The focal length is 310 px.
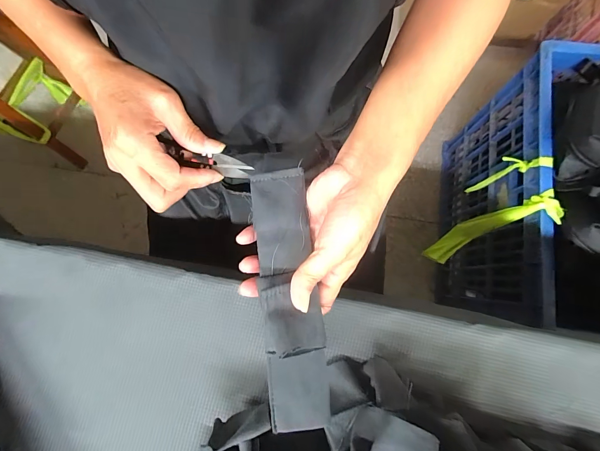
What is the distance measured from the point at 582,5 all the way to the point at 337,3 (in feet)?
5.446

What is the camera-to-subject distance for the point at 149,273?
0.322 metres

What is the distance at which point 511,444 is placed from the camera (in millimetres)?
235

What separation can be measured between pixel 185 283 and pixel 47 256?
154mm

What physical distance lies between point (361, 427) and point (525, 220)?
65.6cm

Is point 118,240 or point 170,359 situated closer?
point 170,359

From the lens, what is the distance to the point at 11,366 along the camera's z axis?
0.303m

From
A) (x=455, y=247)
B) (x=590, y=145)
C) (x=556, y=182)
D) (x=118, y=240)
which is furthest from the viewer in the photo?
(x=118, y=240)

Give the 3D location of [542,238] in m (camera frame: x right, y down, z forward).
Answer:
(0.479, 0.026, 0.628)

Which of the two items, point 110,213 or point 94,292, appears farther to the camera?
point 110,213

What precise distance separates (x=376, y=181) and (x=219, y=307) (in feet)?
0.677

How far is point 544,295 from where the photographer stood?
61.2cm

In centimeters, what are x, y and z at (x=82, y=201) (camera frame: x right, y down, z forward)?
(-87.2, -9.6, 120.1)

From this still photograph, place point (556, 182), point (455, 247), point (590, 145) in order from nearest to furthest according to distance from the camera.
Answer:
point (590, 145)
point (556, 182)
point (455, 247)

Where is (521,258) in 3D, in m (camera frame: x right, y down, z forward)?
(0.481, 0.071, 0.690)

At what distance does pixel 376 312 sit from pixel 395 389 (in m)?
0.068

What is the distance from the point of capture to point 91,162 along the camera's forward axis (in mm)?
1283

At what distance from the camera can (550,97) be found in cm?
68.8

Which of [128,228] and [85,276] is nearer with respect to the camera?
[85,276]

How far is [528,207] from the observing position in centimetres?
64.8

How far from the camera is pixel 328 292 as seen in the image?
253 millimetres

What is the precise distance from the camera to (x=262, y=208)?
0.252 m

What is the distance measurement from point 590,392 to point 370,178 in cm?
30.3
